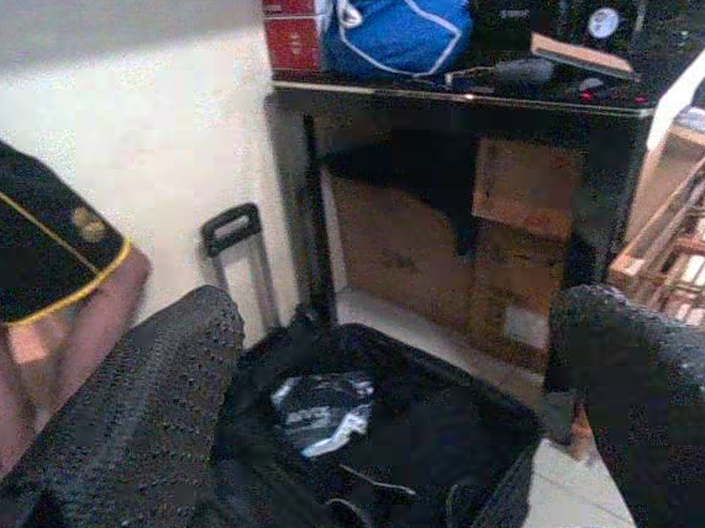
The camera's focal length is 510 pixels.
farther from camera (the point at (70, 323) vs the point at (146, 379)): The point at (70, 323)
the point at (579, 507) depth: 88 cm
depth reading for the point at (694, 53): 86 cm
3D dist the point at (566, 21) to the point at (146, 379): 110 cm
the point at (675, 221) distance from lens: 83 cm
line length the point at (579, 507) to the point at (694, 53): 82 cm
